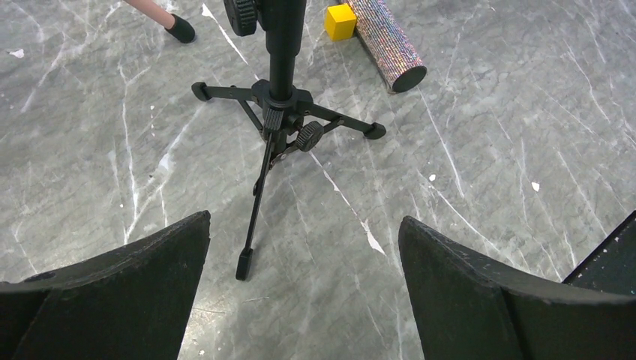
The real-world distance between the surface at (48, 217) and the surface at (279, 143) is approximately 181 mm.
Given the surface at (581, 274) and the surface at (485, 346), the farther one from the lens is the surface at (581, 274).
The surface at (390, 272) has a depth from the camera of 257 mm.
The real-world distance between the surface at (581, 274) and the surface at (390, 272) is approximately 173 mm.
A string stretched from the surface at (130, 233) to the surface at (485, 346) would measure 245 mm.
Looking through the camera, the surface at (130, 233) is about 242 mm away.
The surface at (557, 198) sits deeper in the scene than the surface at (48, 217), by 72 mm.
